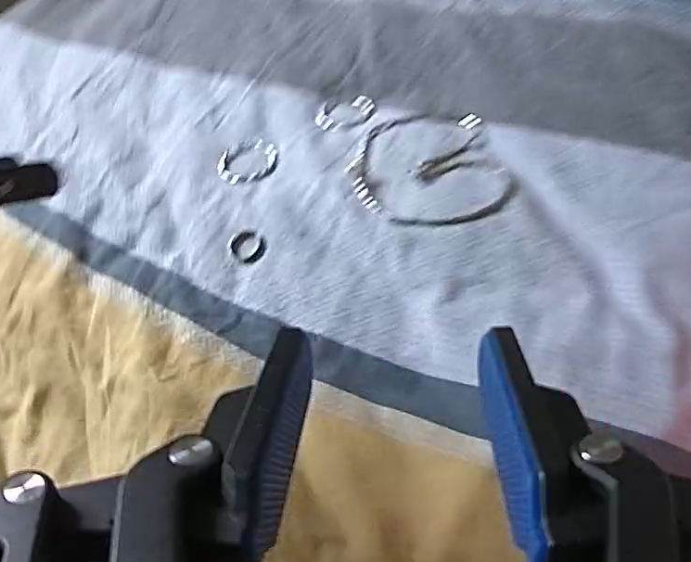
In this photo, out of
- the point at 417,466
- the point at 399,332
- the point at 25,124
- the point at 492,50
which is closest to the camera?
the point at 417,466

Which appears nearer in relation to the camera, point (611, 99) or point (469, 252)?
point (469, 252)

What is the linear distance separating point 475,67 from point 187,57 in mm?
270

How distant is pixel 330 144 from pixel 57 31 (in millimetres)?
452

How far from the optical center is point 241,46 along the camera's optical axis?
0.49 meters

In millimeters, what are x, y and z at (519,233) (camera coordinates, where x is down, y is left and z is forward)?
(-25, -97, 307)

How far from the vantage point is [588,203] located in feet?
1.01

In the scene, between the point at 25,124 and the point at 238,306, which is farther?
the point at 25,124

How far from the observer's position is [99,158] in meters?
0.42

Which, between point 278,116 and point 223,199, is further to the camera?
point 278,116

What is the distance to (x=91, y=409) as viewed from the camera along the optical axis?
0.977ft

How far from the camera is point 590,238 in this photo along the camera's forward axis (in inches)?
11.60

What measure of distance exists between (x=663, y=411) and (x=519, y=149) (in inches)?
7.43

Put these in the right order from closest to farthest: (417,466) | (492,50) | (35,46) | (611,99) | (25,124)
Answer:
(417,466) < (611,99) < (492,50) < (25,124) < (35,46)

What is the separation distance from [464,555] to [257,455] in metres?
0.17

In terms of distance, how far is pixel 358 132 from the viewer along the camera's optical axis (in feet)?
1.26

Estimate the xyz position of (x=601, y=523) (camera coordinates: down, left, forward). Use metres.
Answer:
(0.036, -0.035, 0.071)

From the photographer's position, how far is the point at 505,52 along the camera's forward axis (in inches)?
16.09

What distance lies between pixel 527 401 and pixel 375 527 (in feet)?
0.54

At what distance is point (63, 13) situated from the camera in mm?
619

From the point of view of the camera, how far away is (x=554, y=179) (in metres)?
0.33

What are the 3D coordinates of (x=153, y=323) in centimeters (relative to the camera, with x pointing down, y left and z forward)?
(2.7, 11.3, 32.4)

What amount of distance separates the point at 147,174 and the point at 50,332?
14.0cm
